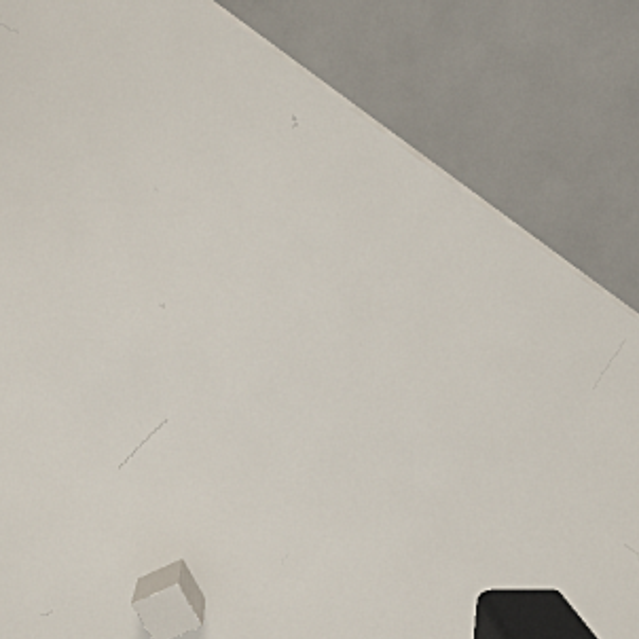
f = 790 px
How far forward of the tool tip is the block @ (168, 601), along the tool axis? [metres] 0.106 metres.
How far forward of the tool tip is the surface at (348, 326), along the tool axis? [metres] 0.120 metres.
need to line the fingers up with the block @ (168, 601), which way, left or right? Left.
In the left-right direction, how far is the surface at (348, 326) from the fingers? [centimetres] 3.7 centimetres to the right.
